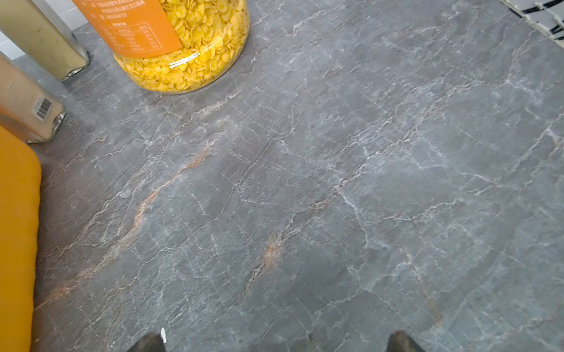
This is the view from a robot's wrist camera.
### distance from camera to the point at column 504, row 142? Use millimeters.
Looks like 191 millimeters.

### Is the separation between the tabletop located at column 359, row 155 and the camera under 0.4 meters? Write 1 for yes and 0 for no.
1

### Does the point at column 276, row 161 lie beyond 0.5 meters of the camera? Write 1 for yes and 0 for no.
0

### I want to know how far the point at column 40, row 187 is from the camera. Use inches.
Somewhere near 9.6 inches.

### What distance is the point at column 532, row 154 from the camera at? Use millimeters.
184 millimeters.

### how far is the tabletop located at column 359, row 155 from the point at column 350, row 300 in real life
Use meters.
approx 0.094 meters

